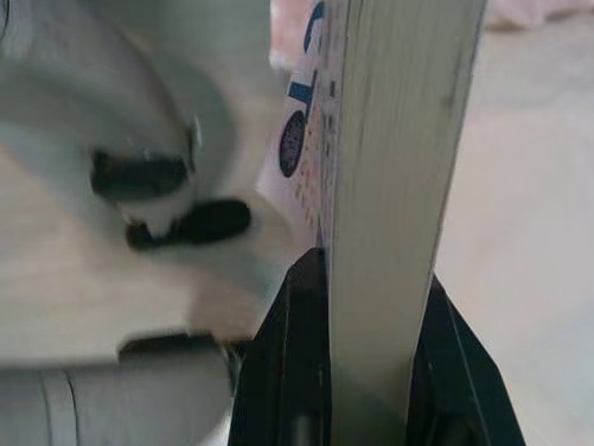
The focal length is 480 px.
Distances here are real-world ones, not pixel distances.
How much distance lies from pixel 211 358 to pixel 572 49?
0.39 meters

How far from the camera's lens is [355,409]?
0.235ft

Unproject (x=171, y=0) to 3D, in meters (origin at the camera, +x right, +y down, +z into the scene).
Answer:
(-0.232, -0.411, 0.874)

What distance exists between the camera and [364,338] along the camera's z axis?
6.8 cm

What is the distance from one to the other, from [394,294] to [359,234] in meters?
0.01

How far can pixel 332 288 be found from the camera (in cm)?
6.6

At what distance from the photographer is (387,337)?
6.9 cm

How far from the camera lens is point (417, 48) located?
5.7cm

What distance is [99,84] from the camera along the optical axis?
282 mm

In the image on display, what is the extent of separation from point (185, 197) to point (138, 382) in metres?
0.22

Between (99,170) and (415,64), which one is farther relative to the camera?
(99,170)

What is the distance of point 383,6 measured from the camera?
0.06m

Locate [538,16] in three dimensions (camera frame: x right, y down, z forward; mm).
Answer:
(198, -170, 383)

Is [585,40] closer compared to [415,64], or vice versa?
[415,64]

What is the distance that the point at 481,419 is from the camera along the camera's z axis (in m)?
0.06

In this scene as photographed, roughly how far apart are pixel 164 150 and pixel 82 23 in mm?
122

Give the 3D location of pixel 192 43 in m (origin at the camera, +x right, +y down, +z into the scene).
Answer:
(-0.189, -0.326, 0.861)

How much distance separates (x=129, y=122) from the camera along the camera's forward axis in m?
0.33

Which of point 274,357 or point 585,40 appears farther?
point 585,40
